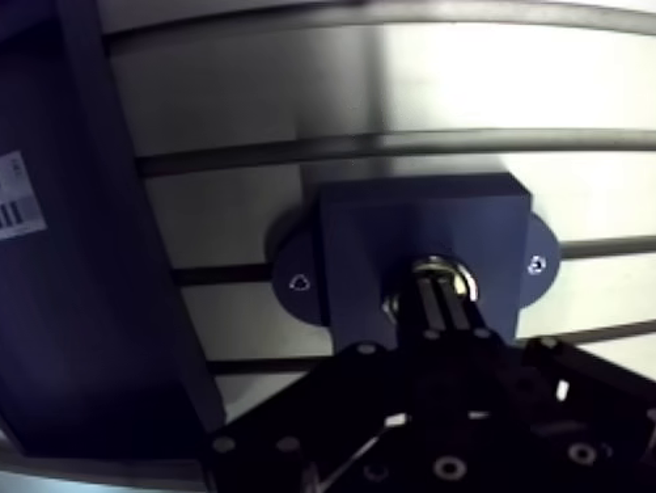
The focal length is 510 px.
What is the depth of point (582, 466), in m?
0.077
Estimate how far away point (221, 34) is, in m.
0.163
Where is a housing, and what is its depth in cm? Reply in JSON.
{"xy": [380, 236], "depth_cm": 17.2}
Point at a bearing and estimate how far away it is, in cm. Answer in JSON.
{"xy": [464, 281], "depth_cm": 17.1}
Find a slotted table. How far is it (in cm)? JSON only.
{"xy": [655, 104], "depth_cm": 17.4}
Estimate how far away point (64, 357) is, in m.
0.218
